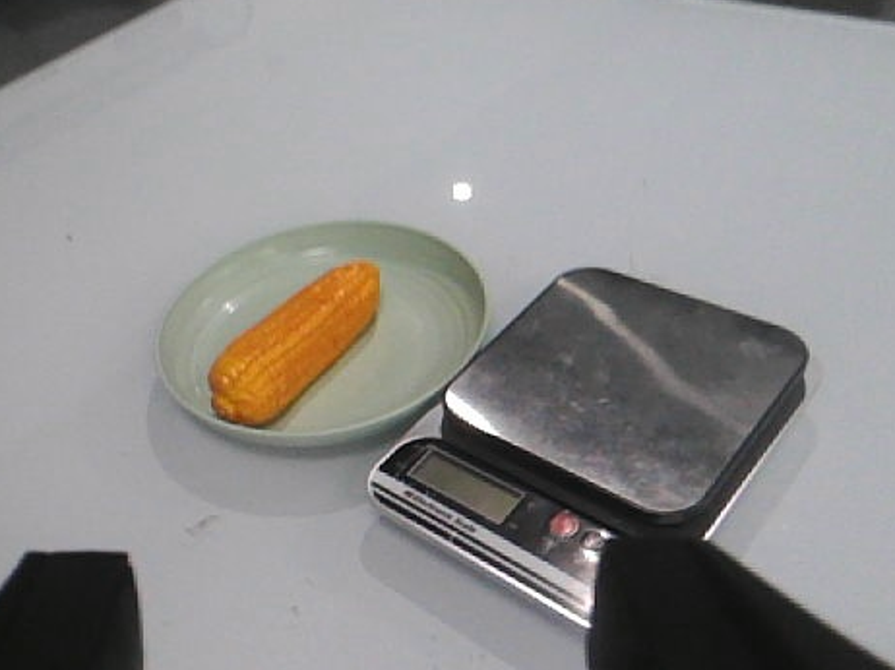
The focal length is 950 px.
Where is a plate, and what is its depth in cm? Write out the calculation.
Location: (429, 328)
Opposite edges: (158, 367), (487, 302)
Apparent span = √((487 - 158)² + (367 - 302)²) = 335 px
Actual span ≈ 19.4 cm
Depth = focal length · actual span / apparent span = 950 · 19.4 / 335 = 55.0 cm
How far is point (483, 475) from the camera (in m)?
0.45
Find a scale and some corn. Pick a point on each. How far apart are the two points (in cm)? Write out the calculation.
Scale: pixel (626, 405), depth ≈ 45.2 cm
Corn: pixel (264, 370), depth ≈ 50.8 cm
Gap in the image plane ≈ 17.7 cm
Depth gap = 50.8 - 45.2 = 5.6 cm
Straight-line distance = √(gap in the image plane² + depth gap²) = √(17.7² + 5.6²) = 18.6 cm
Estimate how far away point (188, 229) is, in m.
0.71
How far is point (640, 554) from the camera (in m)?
0.11
